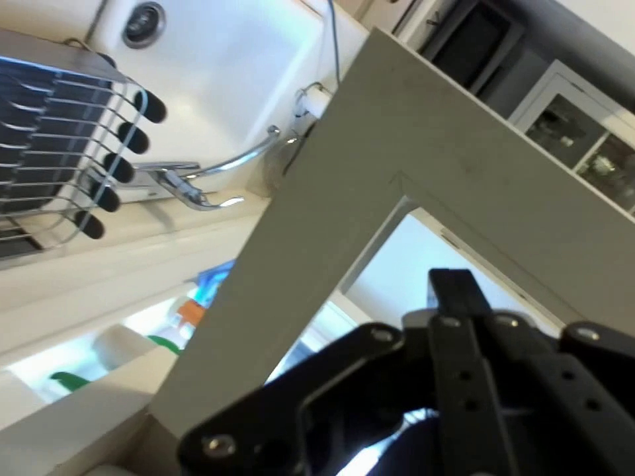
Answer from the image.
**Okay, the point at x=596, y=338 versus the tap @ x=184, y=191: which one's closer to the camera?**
Going with the point at x=596, y=338.

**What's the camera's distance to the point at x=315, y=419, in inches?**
4 in.

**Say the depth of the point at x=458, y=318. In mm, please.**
126 mm, roughly.

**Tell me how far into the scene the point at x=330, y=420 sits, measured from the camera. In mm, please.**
I'd say 102 mm.

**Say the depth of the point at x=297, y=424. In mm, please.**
92 mm or so.

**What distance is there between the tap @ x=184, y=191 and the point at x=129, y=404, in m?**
About 0.72 m apart.

